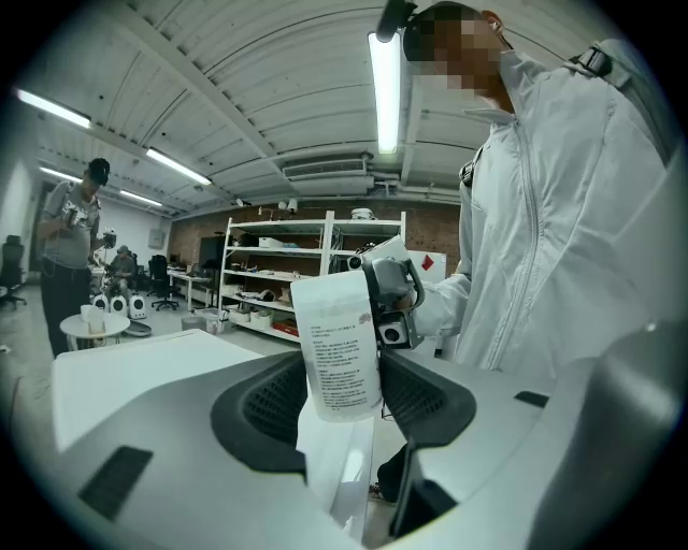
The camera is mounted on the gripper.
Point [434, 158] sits 216.6 centimeters from the camera.
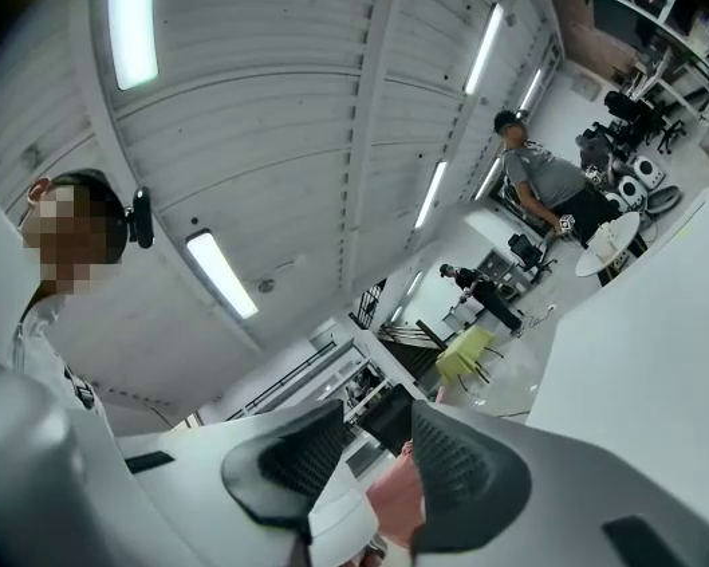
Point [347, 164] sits 237.4 centimeters from the camera.
